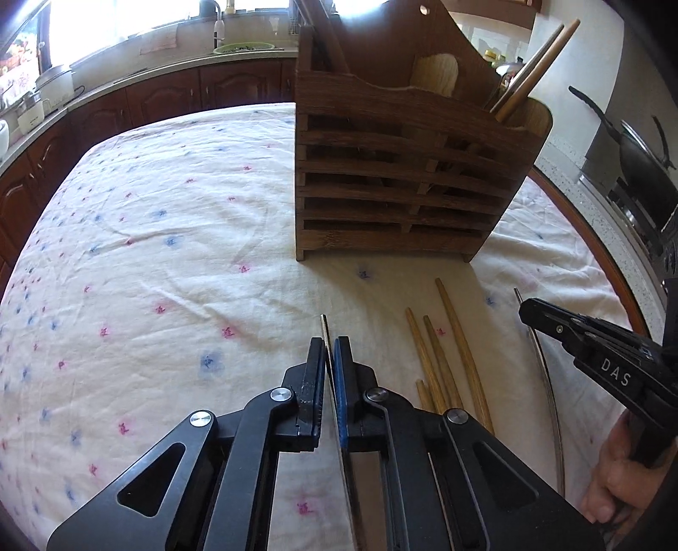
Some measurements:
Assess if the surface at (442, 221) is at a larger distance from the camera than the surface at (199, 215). No.
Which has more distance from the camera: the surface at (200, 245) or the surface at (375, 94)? surface at (200, 245)
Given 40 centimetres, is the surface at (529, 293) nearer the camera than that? Yes.
